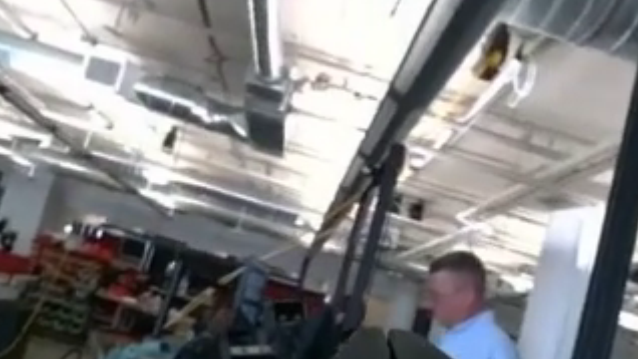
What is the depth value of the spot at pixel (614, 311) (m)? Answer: 0.77
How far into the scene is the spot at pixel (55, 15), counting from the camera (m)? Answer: 5.07
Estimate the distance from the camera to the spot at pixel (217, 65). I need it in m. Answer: 5.21
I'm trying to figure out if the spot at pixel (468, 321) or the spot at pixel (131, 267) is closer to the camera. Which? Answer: spot at pixel (468, 321)
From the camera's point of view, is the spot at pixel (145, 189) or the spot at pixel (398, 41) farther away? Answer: spot at pixel (145, 189)
